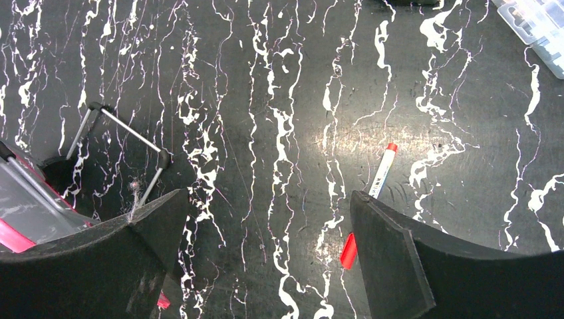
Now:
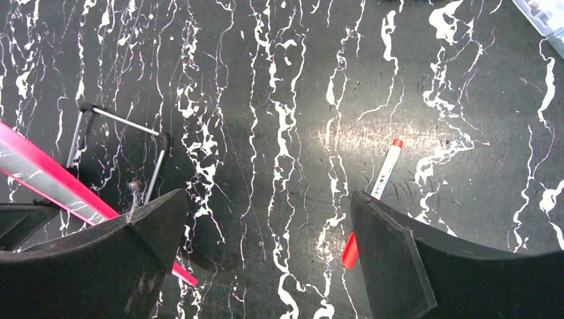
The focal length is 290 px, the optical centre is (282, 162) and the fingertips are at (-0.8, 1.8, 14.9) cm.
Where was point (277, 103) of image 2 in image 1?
[276, 109]
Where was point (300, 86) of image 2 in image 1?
[297, 93]
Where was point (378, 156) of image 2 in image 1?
[374, 160]
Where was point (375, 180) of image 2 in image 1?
[371, 183]
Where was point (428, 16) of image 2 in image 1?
[419, 26]
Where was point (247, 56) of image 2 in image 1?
[246, 64]
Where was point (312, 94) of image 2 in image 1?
[310, 101]
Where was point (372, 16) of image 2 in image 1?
[365, 26]
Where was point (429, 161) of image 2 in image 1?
[423, 164]
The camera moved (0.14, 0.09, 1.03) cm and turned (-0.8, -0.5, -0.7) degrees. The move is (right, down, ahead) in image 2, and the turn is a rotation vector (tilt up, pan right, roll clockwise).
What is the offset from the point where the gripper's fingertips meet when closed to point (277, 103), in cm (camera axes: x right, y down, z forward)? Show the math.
Match in image 1: (276, 109)
Lens distortion: small
Without the rotation = (276, 109) rotated by (0.8, 0.5, 0.7) degrees = (279, 105)
Shift in x = 279 - 277 = 2 px, too small to triangulate
Depth by eye ~ 33.5 cm
Right of the camera = (x - centre x) * depth / focal length = (277 - 282) * 33.5 / 290 = -0.6 cm
Down from the camera = (y - centre y) * depth / focal length = (103 - 162) * 33.5 / 290 = -6.8 cm
From the fingertips = (right, down, depth) - fingertips = (-0.6, -6.8, 33.5) - (-0.8, 1.8, 14.9) = (0.2, -8.6, 18.6) cm
Between the fingers? no
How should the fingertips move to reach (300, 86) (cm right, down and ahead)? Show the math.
Match in image 1: (297, 93)
Lens distortion: small
Without the rotation = (297, 93) rotated by (0.8, 0.5, 0.7) degrees = (300, 89)
Shift in y = 89 - 86 = 3 px, too small to triangulate
Depth by eye ~ 32.7 cm
Right of the camera = (x - centre x) * depth / focal length = (300 - 282) * 32.7 / 290 = 2.0 cm
Down from the camera = (y - centre y) * depth / focal length = (86 - 162) * 32.7 / 290 = -8.6 cm
From the fingertips = (right, down, depth) - fingertips = (2.0, -8.6, 32.7) - (-0.8, 1.8, 14.9) = (2.8, -10.4, 17.8) cm
Between the fingers? no
